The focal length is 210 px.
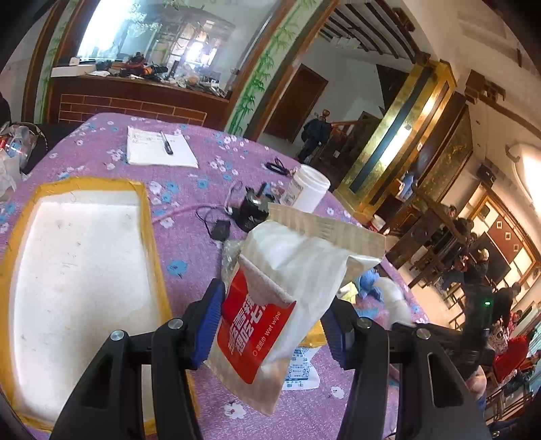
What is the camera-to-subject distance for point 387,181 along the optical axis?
215.0cm

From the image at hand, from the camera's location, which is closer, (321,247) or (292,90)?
(321,247)

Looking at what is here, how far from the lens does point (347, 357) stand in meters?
0.066

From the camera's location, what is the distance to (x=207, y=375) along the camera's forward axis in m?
0.160

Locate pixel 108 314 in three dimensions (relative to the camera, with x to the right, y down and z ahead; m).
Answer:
(-0.163, 0.088, 0.148)

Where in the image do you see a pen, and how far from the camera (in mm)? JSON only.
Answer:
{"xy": [168, 149], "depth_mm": 448}

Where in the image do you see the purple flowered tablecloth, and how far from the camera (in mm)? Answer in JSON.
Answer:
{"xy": [189, 244], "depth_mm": 283}

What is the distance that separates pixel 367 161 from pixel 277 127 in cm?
319.6

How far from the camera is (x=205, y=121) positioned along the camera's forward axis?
1.112 m

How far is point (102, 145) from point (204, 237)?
34.6 cm

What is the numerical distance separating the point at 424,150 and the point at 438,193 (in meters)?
1.692

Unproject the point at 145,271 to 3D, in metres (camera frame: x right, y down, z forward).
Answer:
(-0.145, 0.052, 0.209)

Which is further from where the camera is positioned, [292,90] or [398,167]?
[292,90]

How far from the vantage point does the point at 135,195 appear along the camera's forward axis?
0.258 meters

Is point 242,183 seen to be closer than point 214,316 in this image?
No

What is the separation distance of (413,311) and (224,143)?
0.770 meters

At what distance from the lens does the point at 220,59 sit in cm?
97.8

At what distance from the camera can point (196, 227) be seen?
313 mm

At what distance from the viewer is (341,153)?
3706mm

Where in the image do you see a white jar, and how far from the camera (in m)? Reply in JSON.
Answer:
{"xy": [309, 193], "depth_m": 0.460}
